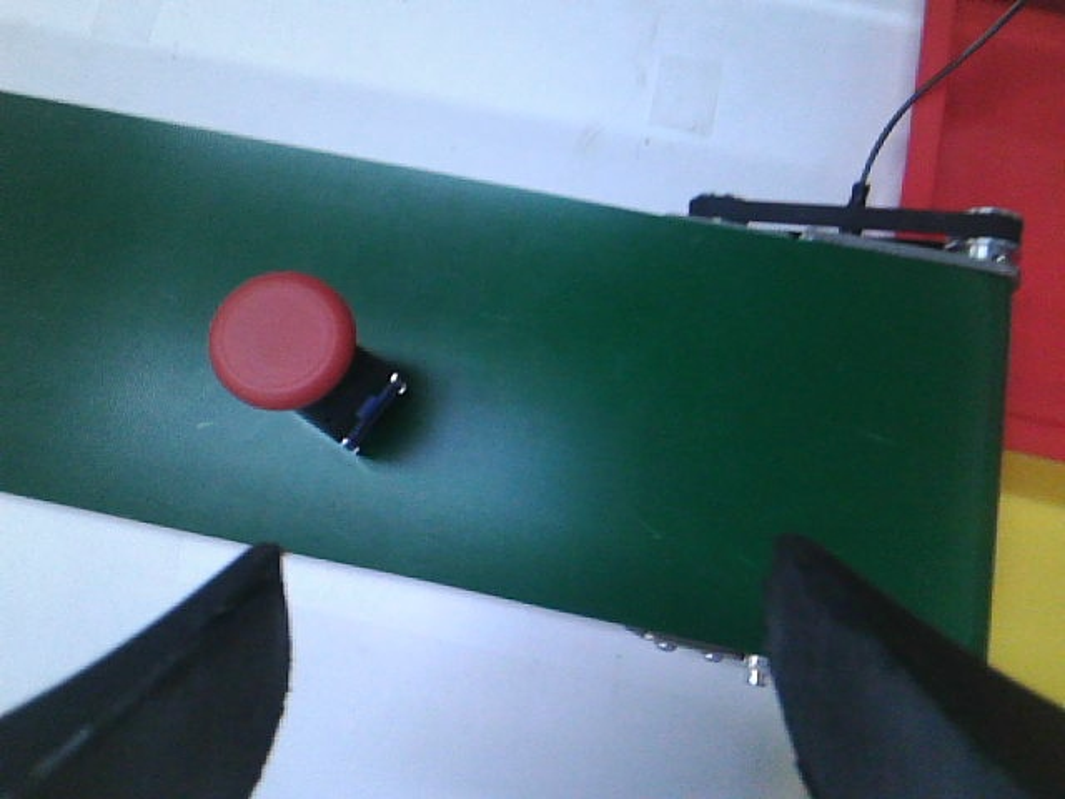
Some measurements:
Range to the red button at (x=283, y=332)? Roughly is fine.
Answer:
around 21 cm
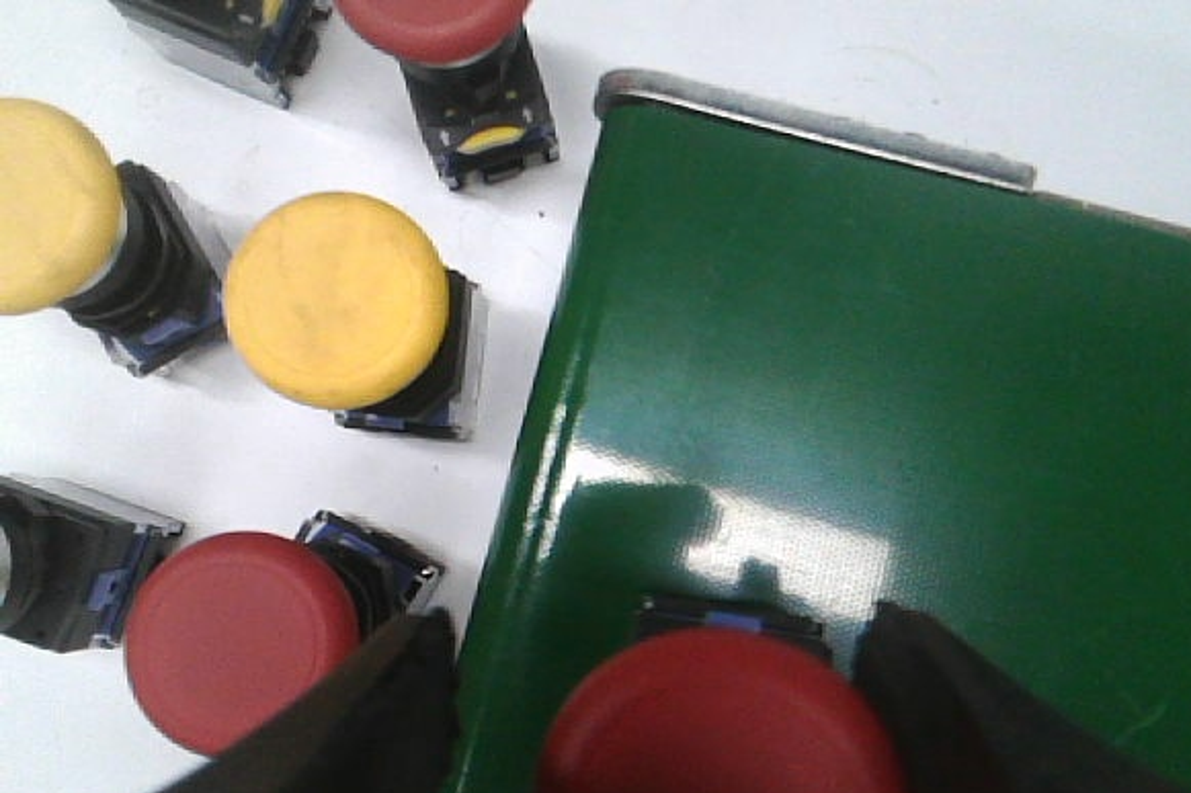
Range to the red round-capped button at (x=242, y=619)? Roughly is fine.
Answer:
around 17 cm
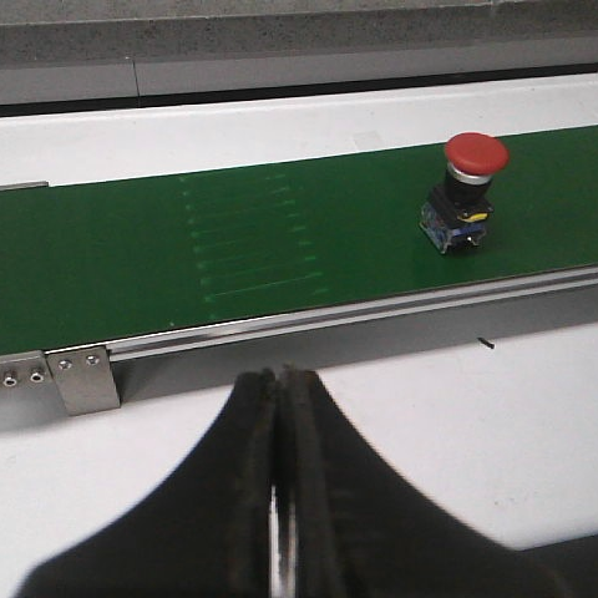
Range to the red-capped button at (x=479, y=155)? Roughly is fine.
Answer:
around 38 cm
